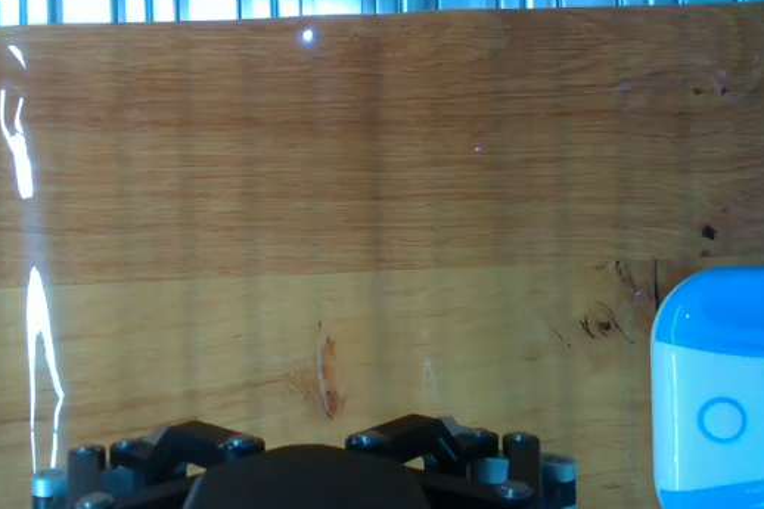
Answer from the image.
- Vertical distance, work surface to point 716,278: 24 mm
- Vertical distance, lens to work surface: 425 mm
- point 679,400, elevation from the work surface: 30 mm
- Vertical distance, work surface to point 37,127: 0 mm
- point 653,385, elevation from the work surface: 18 mm
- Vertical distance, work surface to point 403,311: 0 mm
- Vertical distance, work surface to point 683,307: 25 mm
